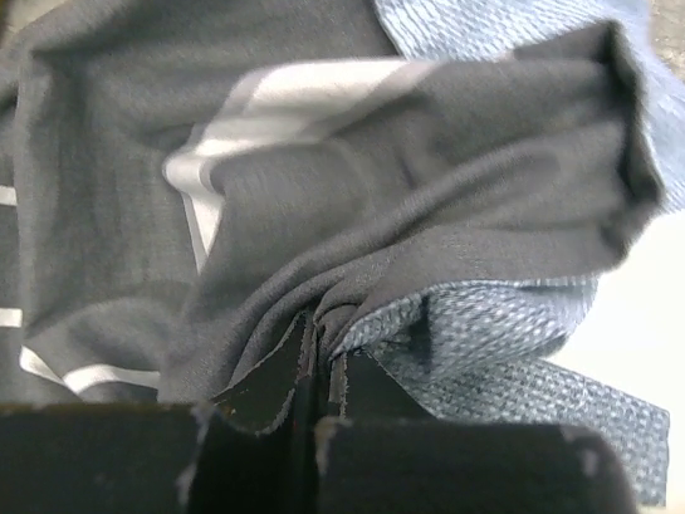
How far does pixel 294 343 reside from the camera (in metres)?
0.114

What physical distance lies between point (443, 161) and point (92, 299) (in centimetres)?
13.9

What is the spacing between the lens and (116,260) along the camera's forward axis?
19.1 centimetres

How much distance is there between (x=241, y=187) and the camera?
0.519ft

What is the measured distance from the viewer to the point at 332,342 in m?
0.115

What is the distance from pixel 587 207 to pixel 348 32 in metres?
0.090

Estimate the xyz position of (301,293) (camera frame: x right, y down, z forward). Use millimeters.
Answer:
(-11, 10, 134)

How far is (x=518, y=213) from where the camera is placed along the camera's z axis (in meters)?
0.127

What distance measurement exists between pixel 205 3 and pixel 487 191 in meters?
0.107

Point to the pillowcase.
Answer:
[319,336]

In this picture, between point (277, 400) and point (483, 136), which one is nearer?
point (277, 400)

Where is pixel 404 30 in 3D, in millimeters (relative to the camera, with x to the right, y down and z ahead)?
(18, -67, 146)

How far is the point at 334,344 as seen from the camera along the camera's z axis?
113 millimetres

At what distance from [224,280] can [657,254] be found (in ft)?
0.435

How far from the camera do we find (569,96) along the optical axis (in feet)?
0.438

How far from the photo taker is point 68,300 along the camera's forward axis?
0.601ft

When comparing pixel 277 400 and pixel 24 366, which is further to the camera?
pixel 24 366

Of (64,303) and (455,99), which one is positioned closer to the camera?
(455,99)
